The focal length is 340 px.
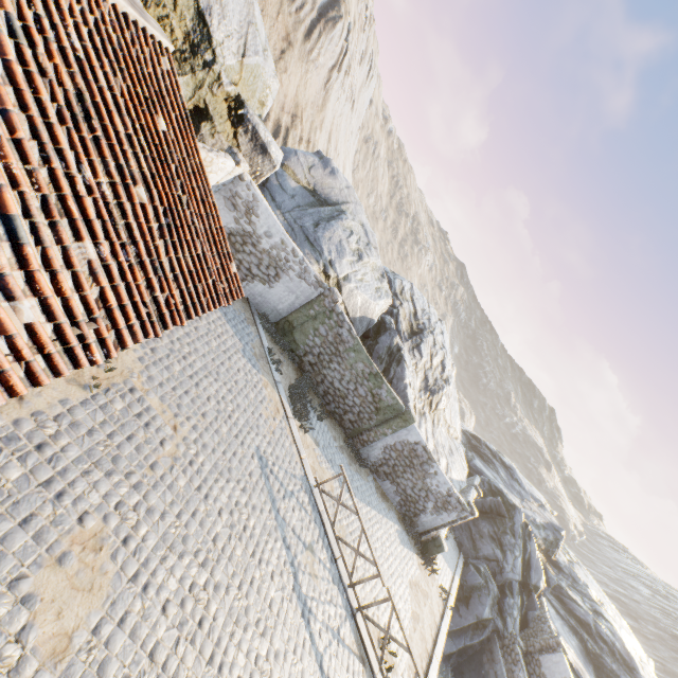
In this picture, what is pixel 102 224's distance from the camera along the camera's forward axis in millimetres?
3570

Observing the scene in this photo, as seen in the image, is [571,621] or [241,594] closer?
[241,594]

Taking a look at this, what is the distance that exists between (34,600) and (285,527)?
5.59m

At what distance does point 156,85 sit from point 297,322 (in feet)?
32.5

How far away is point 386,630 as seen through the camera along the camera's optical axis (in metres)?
9.30

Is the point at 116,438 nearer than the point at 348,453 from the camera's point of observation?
Yes

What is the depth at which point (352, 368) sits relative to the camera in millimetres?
14758

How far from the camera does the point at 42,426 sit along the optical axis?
5.34 metres

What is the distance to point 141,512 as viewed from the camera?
5.98 m

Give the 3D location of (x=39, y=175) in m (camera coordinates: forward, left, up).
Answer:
(2.98, 2.63, 1.44)

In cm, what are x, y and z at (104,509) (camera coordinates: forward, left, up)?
(550, 381, -276)

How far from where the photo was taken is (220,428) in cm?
880

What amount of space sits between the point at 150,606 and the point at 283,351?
32.6 ft

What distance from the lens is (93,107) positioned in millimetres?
3779

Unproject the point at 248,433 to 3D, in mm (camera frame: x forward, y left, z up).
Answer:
(9672, 2584, -2705)

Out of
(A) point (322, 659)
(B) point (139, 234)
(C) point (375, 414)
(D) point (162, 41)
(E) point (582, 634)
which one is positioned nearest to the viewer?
(B) point (139, 234)

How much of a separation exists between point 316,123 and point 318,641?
38240 millimetres

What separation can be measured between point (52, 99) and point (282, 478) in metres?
9.35

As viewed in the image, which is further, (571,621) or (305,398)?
(571,621)

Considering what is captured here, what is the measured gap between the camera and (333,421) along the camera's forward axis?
15.4 m

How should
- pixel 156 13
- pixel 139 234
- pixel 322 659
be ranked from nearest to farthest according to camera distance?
pixel 139 234 → pixel 322 659 → pixel 156 13

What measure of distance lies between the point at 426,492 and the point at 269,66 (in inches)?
807

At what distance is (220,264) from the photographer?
6.00 m
